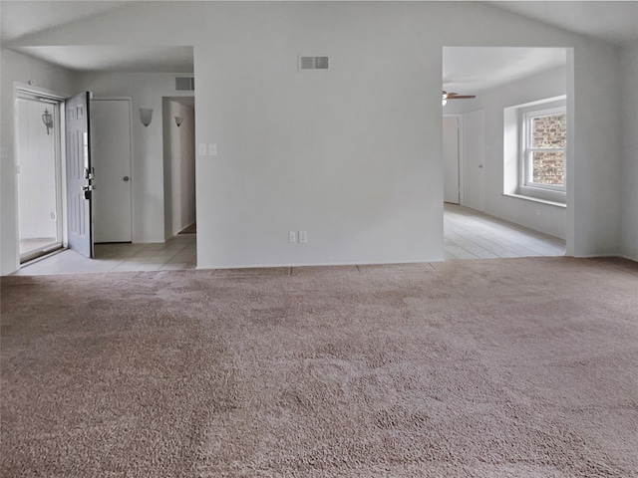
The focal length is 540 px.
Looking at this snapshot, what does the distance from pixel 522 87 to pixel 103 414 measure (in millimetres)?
8265

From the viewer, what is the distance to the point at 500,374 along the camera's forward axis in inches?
113

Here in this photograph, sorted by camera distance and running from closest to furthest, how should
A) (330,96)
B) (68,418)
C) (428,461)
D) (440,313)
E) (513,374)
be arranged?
1. (428,461)
2. (68,418)
3. (513,374)
4. (440,313)
5. (330,96)

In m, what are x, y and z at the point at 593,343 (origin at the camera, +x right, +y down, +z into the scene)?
(1.70, 0.64, 3.34)

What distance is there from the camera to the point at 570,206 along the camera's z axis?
6195mm

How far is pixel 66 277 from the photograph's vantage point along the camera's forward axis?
5.48 m

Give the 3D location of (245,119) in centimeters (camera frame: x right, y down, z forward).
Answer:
(-77, -126, 566)

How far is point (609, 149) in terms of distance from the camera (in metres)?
6.11

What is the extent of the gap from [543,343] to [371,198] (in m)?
2.86

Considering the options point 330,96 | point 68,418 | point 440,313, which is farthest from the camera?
point 330,96

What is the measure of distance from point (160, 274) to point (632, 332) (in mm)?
4218

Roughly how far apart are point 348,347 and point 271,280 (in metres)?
1.99

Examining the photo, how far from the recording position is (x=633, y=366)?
294 cm

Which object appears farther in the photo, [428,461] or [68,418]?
[68,418]

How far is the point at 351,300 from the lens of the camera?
4.45m

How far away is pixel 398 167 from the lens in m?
5.84

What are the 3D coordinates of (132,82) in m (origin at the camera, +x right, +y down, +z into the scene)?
(-2.59, -2.18, 7.49)

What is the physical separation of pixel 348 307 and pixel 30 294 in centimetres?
284

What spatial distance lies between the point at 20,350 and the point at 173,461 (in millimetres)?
1845

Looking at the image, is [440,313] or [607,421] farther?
[440,313]

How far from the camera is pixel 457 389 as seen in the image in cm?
268

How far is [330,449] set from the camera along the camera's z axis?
213cm

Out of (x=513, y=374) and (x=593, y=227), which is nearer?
(x=513, y=374)
